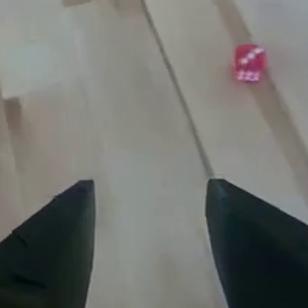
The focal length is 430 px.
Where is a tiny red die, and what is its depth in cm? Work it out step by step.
Pixel: (247, 64)
Edge pixels: (249, 44), (249, 82)
Apparent span = 82 - 44 = 38 px
True span ~ 1.8 cm
Depth = focal length * true span / apparent span = 430 * 1.8 / 38 = 20.4 cm
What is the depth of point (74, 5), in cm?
23.8
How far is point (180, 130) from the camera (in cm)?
20.3
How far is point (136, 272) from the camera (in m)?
0.181
